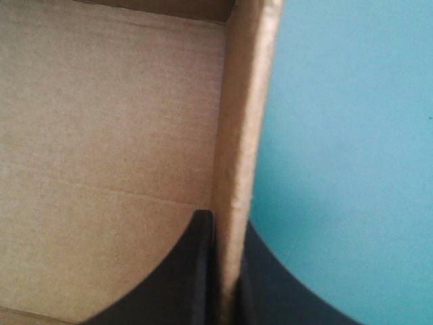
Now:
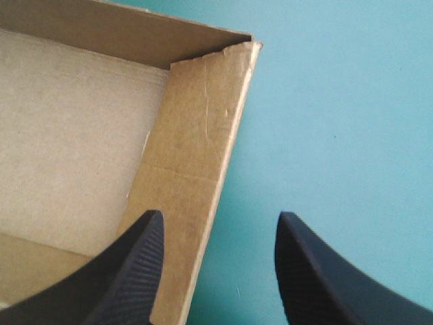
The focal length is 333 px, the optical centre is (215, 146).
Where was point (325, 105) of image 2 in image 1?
[420, 61]
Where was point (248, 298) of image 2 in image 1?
out of view
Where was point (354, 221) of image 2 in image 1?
out of view
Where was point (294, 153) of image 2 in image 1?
[365, 145]
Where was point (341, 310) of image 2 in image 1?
on the gripper
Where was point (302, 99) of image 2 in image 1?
[378, 52]
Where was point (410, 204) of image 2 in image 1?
out of view
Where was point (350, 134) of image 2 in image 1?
out of view
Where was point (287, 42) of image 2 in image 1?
out of view
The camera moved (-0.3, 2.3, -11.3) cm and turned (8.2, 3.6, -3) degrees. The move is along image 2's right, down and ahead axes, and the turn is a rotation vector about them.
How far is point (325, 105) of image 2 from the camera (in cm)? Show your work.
Same point in image 1: (420, 61)
Lens distortion: small
Without the rotation = (420, 61) rotated by (-8.2, -3.6, 3) degrees = (391, 122)
Disparity in x = 391 - 325 = 66 px
Pixels from centre = 391 - 215 = 176 px
Depth = (focal length · move right - pixels from centre · move ahead) / disparity = (333 · (-0.3) - 176 · (-11.3)) / 66 = (-99.9 - (-1988.8)) / 66 = 1888.9 / 66 = 28.6 cm
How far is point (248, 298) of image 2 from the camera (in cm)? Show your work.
Same point in image 1: out of view, so can't triangulate
Depth by eye ≈ 27.6 cm
